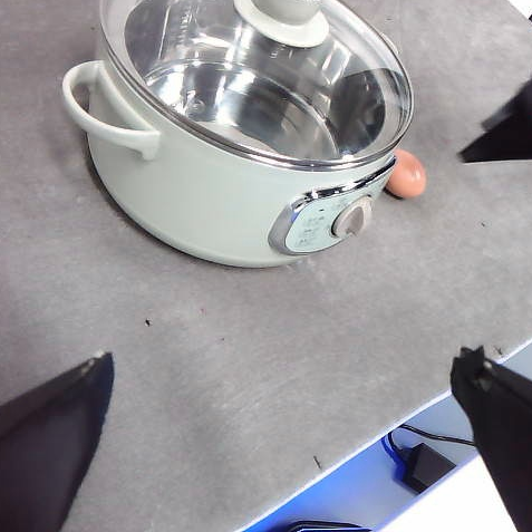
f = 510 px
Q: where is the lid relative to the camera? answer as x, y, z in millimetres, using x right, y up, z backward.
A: (-38, 148, -499)
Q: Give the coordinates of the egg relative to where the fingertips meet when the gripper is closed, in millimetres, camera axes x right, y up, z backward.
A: (130, 118, -409)
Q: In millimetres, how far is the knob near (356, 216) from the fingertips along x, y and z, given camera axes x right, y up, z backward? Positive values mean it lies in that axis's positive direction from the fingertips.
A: (53, 63, -250)
